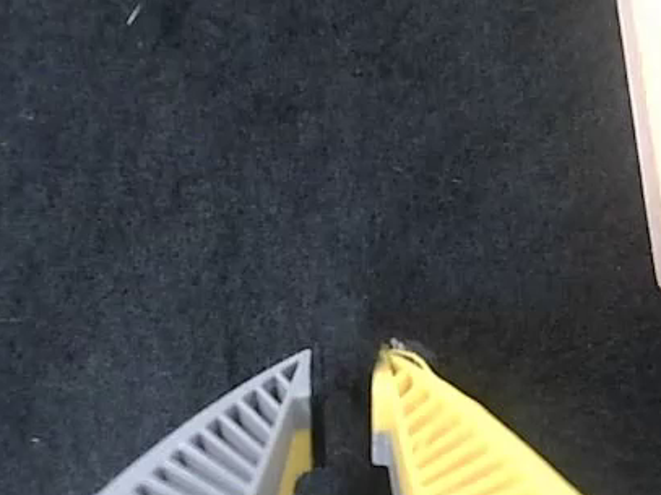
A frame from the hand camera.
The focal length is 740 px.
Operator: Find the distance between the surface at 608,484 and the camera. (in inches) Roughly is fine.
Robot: Approx. 5 in.
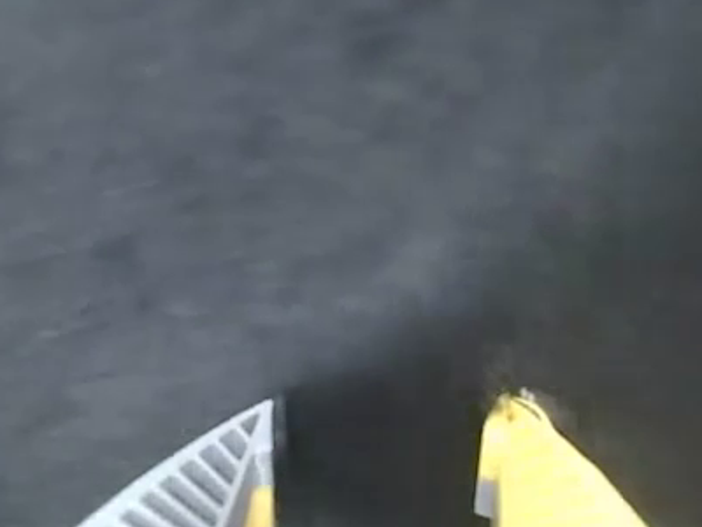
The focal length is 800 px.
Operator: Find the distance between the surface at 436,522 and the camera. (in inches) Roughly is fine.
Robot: Approx. 5 in.
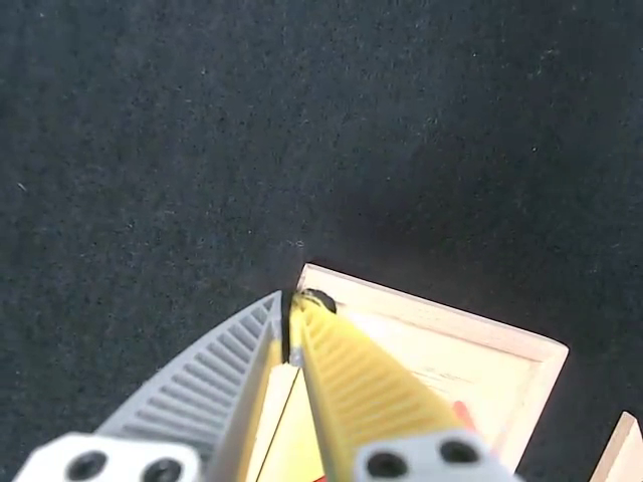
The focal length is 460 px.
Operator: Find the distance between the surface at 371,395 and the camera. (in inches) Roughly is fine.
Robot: Approx. 4 in.
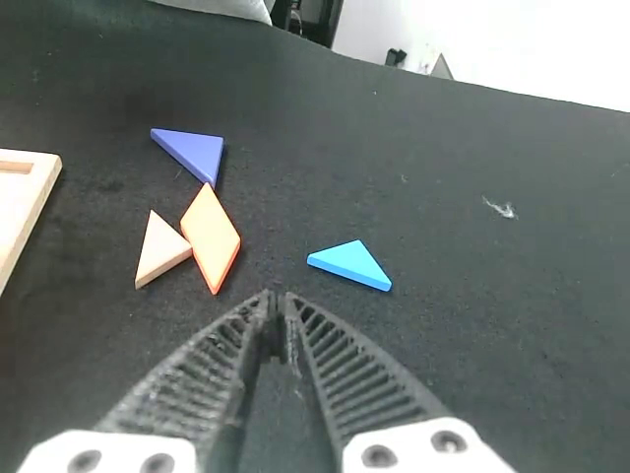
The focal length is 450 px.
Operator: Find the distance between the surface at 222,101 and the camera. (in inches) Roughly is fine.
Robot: Approx. 14 in.
